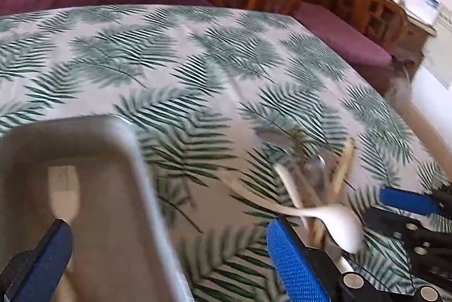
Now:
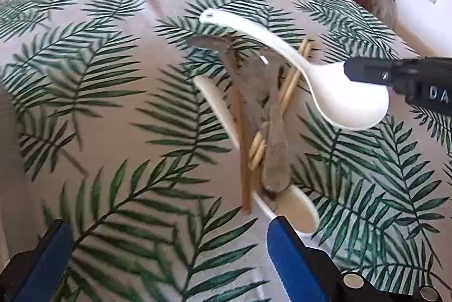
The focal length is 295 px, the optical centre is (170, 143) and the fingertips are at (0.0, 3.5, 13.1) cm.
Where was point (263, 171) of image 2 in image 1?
[325, 247]
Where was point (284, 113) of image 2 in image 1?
[335, 202]
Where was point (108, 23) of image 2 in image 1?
[199, 96]
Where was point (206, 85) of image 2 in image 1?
[282, 171]
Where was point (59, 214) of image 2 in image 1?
[182, 261]
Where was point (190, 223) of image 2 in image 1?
[274, 274]
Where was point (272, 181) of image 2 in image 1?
[332, 255]
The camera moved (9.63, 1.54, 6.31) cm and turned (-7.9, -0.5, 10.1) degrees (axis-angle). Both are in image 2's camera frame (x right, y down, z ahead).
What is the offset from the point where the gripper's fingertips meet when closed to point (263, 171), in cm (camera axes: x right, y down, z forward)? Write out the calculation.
In image 1: (325, 247)
Lens distortion: too large to triangulate
Estimated depth ~ 18.6 cm
Right of the camera ~ 6.1 cm
Down from the camera ~ 1.8 cm
From the fingertips = (right, down, depth) - fingertips = (6.1, 1.8, 18.6) - (0.0, 3.5, 13.1) = (6.1, -1.7, 5.5) cm
Would closing now pinch that exact spot? no
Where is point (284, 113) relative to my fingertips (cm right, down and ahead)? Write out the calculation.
In image 1: (335, 202)
Lens distortion: too large to triangulate
Estimated depth ~ 23.0 cm
Right of the camera ~ 9.4 cm
Down from the camera ~ -2.5 cm
From the fingertips = (right, down, depth) - fingertips = (9.4, -2.5, 23.0) - (0.0, 3.5, 13.1) = (9.4, -6.0, 9.9) cm
Would closing now pinch that exact spot? no
